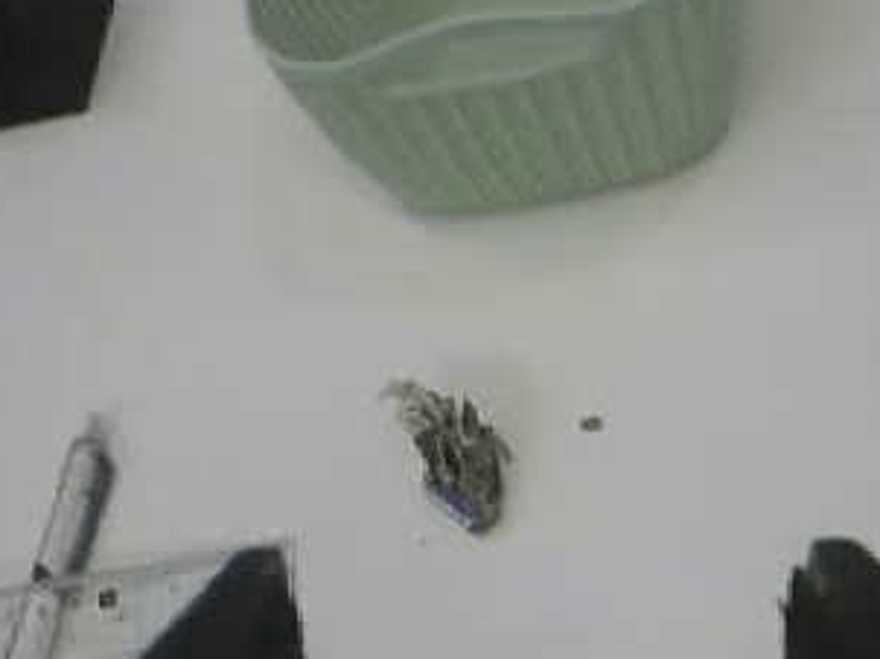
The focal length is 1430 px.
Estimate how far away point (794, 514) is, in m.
0.391
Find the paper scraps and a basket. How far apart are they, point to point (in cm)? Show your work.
Paper scraps: pixel (450, 456), depth ≈ 41.3 cm
Basket: pixel (543, 112), depth ≈ 42.4 cm
Offset across the image ≈ 10.4 cm
Depth offset = 42.4 - 41.3 = 1.1 cm
Total distance = sqrt(offset across the image^2 + depth offset^2) = sqrt(10.4^2 + 1.1^2) = 10.5 cm
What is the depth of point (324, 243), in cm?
49.6
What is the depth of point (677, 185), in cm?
46.9
